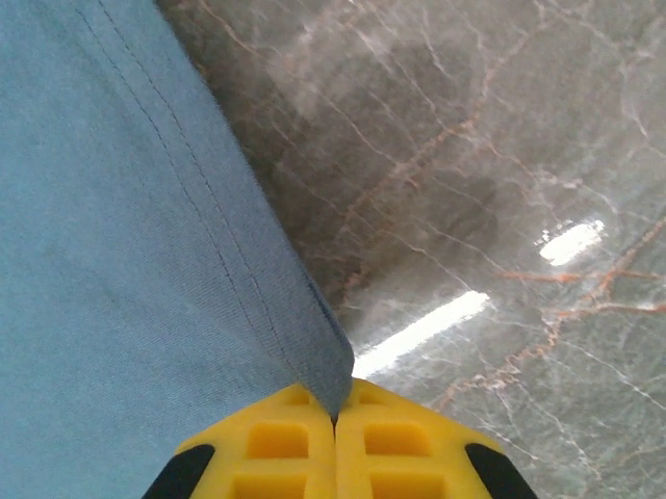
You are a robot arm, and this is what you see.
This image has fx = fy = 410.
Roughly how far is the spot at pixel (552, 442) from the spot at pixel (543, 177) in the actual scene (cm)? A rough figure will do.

8

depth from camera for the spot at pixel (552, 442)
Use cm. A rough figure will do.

13

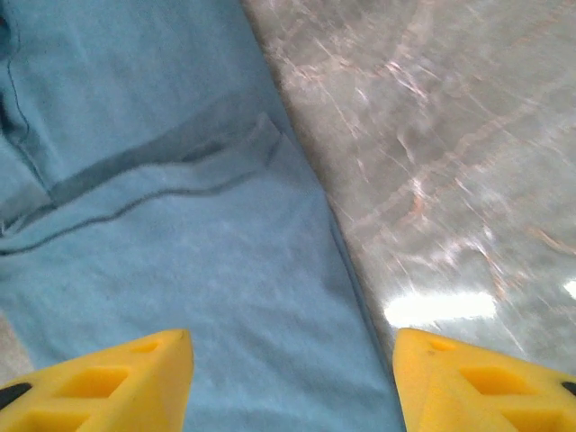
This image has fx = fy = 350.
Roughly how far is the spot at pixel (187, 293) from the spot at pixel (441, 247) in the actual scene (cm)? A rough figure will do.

12

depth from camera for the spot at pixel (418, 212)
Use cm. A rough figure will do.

14

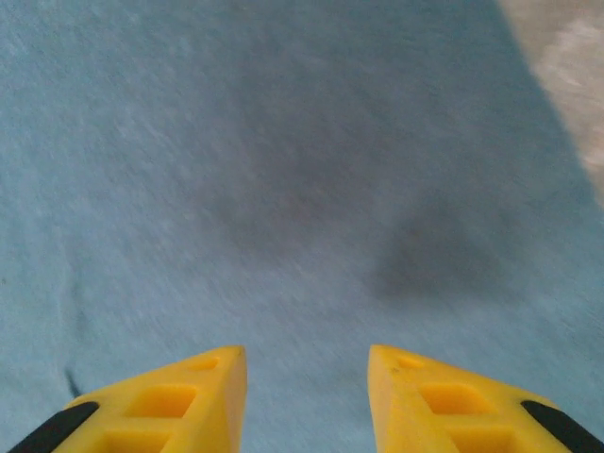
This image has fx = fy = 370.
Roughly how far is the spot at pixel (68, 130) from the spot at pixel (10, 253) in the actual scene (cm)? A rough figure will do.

6

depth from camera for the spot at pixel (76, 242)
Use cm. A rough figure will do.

13

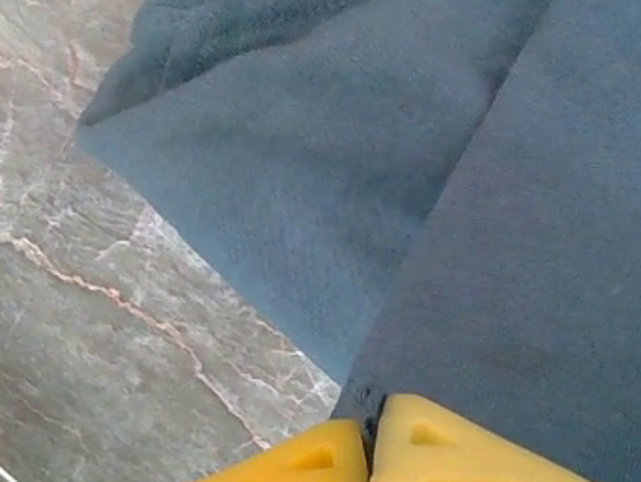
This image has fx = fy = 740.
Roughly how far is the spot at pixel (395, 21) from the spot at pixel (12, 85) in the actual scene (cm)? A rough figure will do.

9

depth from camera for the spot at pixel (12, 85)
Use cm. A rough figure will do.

16

